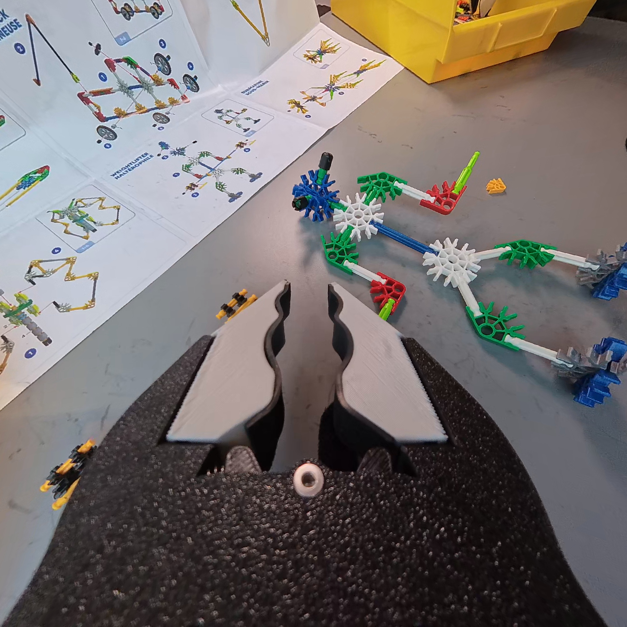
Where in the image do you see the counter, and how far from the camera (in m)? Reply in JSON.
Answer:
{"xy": [508, 136], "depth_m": 0.268}

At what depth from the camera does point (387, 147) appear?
26.7 centimetres

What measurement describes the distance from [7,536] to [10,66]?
0.33 metres

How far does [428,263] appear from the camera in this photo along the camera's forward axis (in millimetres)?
190

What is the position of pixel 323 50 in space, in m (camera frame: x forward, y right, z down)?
(0.359, 0.014, -0.360)

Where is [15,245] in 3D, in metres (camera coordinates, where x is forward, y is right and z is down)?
(0.215, -0.244, -0.056)

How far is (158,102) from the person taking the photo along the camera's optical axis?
29.3cm

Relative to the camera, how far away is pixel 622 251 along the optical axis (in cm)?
16.2

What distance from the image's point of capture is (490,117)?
284 mm

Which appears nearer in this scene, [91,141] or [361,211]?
[361,211]

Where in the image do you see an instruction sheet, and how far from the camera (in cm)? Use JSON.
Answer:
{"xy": [102, 169], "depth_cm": 25.8}

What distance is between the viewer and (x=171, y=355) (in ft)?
0.57

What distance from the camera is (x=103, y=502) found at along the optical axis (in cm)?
5.2

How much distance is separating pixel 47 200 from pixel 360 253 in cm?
28.4

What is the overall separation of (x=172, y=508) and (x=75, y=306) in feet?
0.68

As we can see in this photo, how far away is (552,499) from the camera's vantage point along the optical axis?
0.13 m

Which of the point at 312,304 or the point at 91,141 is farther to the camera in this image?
the point at 91,141

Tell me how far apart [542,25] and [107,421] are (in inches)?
22.11

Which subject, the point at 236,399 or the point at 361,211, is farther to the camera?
the point at 361,211
